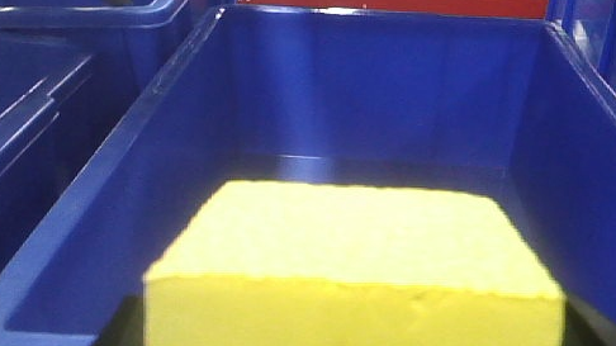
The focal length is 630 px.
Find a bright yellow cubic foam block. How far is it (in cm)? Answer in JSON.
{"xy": [352, 344], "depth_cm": 7.5}
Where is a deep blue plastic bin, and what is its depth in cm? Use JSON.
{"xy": [360, 99], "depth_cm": 67.4}
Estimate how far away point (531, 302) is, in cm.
7.7
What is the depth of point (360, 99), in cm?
67.4
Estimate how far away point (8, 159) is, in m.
0.390
